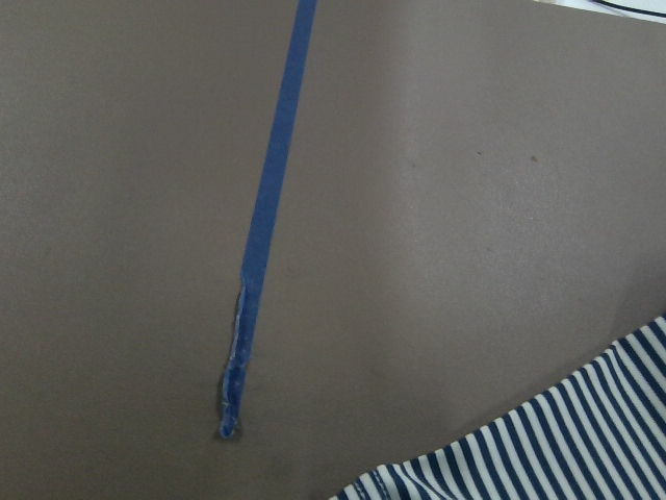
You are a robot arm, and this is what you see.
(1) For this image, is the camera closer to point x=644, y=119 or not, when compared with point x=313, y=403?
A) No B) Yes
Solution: A
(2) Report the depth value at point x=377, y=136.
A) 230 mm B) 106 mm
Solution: A
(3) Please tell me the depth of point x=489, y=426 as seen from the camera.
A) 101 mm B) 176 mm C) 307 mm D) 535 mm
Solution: B
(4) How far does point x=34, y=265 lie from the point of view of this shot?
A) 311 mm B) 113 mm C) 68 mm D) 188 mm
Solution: D
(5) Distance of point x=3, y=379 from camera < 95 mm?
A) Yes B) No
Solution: B
